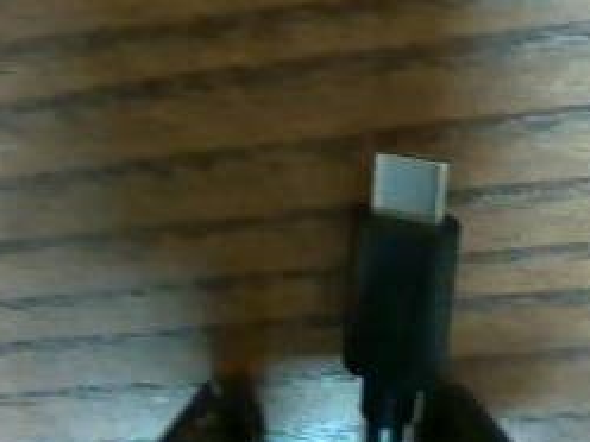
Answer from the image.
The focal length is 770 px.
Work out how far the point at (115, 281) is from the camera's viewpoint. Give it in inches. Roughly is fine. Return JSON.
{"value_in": 4}

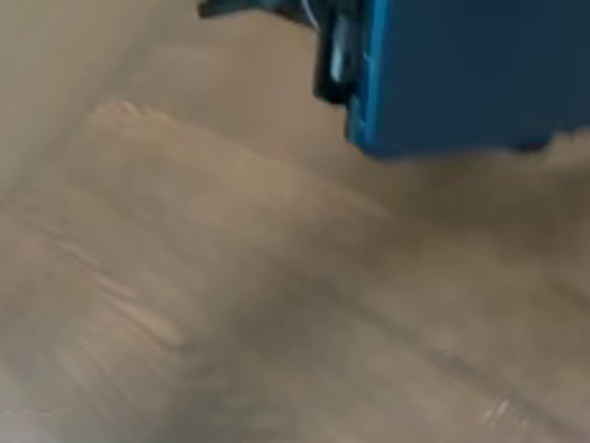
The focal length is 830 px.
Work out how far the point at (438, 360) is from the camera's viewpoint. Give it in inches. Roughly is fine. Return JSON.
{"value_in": 19}

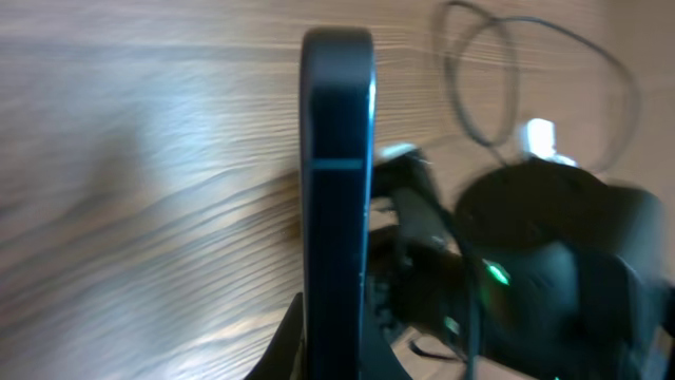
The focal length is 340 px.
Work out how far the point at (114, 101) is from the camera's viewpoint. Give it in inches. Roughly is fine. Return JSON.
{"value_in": 9}

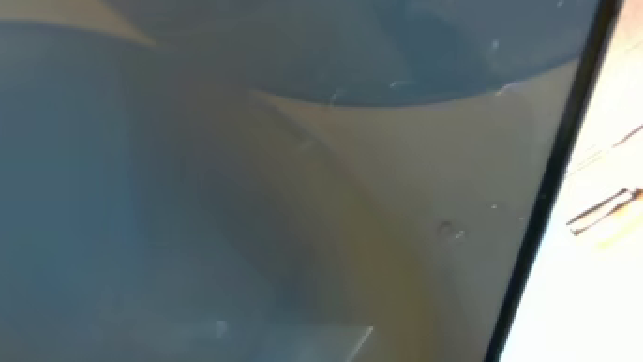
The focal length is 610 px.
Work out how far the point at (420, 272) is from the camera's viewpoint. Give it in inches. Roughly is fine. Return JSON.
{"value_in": 3}

